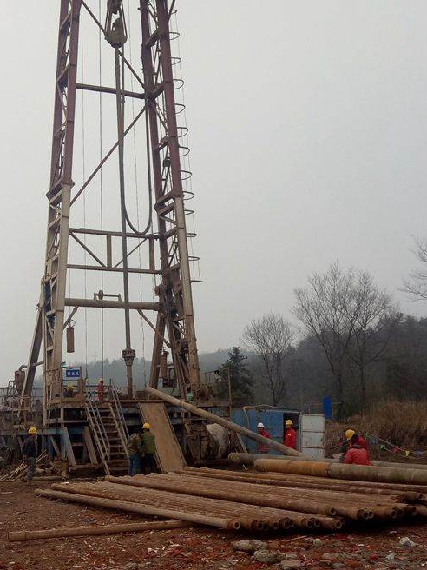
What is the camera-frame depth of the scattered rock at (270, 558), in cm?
720.7
